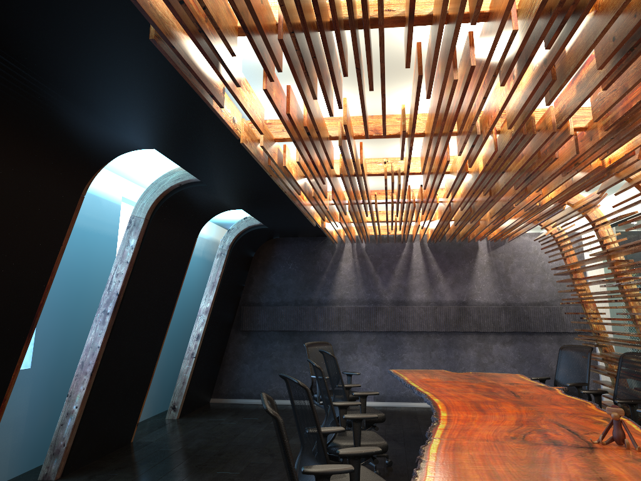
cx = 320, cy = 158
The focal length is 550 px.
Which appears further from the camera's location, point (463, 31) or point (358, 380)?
point (358, 380)

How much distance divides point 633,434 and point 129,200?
7013 mm

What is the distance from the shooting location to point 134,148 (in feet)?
15.8

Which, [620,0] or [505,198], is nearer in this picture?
[620,0]

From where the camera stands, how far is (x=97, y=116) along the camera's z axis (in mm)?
4081

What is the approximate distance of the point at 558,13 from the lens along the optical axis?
2.41 m

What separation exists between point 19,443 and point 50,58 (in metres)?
4.66

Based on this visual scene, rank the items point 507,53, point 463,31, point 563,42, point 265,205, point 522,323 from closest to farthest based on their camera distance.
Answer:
point 563,42 < point 507,53 < point 463,31 < point 265,205 < point 522,323

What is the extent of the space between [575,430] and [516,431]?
45cm

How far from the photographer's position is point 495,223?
321 inches

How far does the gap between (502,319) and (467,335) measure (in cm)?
70

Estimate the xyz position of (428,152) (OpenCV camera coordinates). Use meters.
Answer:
(0.89, -0.05, 4.54)

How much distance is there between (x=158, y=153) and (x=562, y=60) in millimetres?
5104

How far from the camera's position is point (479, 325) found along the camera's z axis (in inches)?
395

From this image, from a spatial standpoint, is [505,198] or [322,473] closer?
[322,473]

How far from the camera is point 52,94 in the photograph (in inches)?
144

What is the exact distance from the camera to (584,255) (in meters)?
10.1

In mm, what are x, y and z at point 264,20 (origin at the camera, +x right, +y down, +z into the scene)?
(-264, -647, 2591)

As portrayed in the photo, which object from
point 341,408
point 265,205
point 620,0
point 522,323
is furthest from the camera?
point 522,323

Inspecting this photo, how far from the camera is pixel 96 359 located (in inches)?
229

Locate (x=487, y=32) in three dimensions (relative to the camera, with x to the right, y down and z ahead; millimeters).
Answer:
(856, -640, 2807)

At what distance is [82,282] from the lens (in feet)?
22.9

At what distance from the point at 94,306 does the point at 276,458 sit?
3040mm
